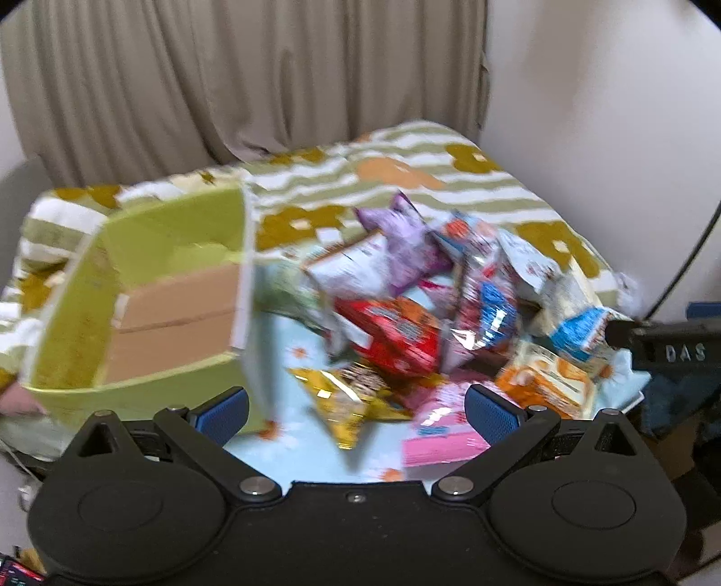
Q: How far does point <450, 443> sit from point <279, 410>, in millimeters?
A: 180 millimeters
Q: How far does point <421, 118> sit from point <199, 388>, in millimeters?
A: 1595 millimeters
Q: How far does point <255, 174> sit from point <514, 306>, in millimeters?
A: 1065 millimeters
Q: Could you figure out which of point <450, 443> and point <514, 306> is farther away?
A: Point <514, 306>
